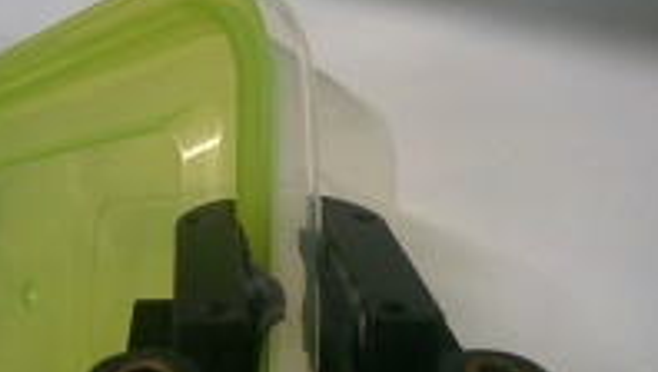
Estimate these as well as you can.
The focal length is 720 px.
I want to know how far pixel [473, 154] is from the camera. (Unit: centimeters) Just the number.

18

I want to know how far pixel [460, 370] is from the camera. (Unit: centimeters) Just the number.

7

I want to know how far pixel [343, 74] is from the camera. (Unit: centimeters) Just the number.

21

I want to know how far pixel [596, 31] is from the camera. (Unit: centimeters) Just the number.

18

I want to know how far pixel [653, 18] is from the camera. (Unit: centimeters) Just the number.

17

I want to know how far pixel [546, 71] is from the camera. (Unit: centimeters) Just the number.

18

